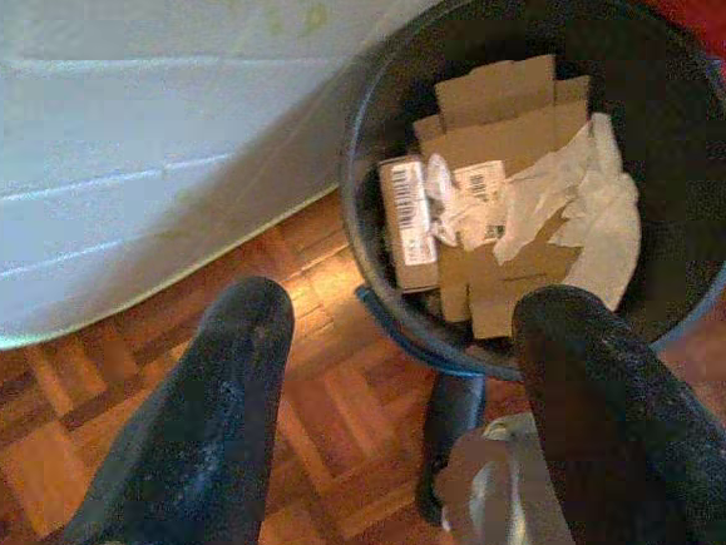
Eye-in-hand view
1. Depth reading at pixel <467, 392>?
I'd estimate 59.1 centimetres.
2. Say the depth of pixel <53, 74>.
It's about 21.2 centimetres away.
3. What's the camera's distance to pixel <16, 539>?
Maybe 63.3 centimetres.
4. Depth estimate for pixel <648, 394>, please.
Looks like 6.6 centimetres.
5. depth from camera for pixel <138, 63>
I'd estimate 23.4 centimetres.
